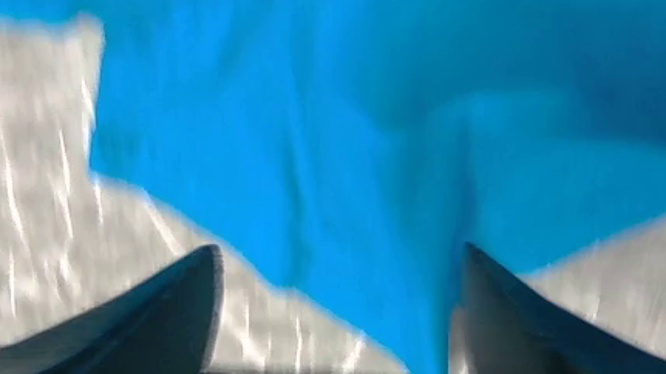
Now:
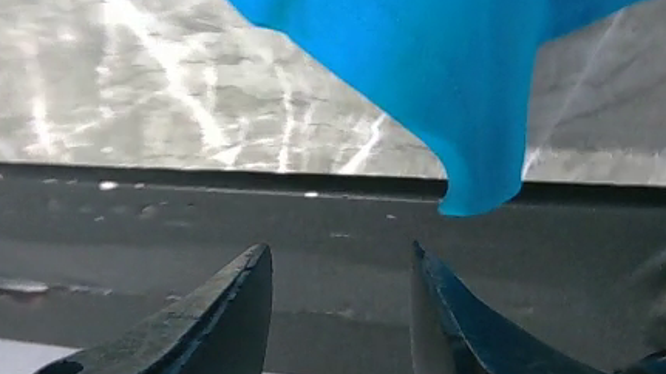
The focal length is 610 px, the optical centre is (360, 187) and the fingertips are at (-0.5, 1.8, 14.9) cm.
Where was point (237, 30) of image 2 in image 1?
[261, 284]
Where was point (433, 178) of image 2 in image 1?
out of view
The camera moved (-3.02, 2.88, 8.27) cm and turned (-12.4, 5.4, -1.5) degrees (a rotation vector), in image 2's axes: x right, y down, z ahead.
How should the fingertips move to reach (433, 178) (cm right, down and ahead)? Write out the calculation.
Same point in image 1: out of view, so can't triangulate
Depth ≈ 18.6 cm
Right of the camera = (x − centre x) × depth / focal length = (433 − 360) × 18.6 / 610 = 2.2 cm
Down from the camera = (y − centre y) × depth / focal length = (178 − 187) × 18.6 / 610 = -0.3 cm
From the fingertips = (right, down, depth) − fingertips = (2.2, -0.3, 18.6) − (-0.5, 1.8, 14.9) = (2.7, -2.1, 3.7) cm
If I closed now, would that point be between the fingertips? no
